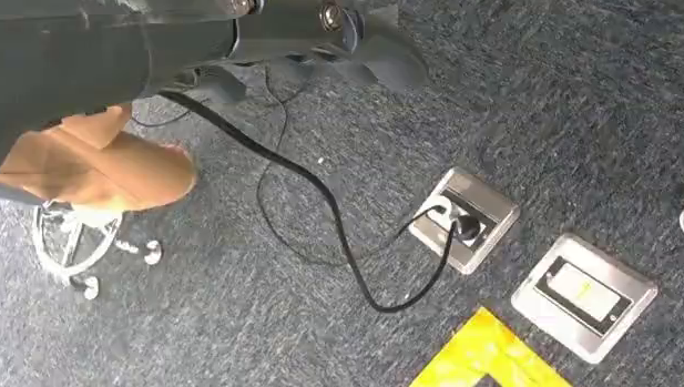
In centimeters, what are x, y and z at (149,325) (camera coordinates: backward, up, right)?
(-95.7, -27.7, -40.5)

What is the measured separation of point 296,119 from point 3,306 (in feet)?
3.347

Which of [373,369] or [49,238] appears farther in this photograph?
[49,238]

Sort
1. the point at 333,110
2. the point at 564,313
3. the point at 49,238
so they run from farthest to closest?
the point at 49,238 > the point at 333,110 > the point at 564,313

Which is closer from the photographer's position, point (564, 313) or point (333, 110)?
point (564, 313)

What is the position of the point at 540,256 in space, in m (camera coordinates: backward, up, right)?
(-0.640, -0.084, 0.259)

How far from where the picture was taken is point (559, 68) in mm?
691

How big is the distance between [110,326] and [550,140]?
0.944 meters

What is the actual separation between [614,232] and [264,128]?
2.019ft

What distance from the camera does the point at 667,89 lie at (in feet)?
2.035

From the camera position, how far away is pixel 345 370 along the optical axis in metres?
0.728

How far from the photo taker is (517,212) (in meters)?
0.669

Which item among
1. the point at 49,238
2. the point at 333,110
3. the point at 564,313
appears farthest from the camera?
the point at 49,238

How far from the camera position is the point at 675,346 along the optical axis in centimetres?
54.8

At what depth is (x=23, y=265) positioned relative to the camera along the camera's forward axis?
1.227m

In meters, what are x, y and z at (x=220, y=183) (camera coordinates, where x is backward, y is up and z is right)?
(-0.956, 0.020, -0.250)

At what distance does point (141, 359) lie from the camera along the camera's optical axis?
94.2 cm

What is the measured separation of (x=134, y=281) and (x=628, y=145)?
3.076ft

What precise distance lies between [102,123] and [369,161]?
0.412 metres

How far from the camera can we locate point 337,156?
835mm

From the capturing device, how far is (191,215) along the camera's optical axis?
0.974 m

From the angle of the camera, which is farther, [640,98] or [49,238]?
[49,238]

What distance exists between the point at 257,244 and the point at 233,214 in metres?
0.090
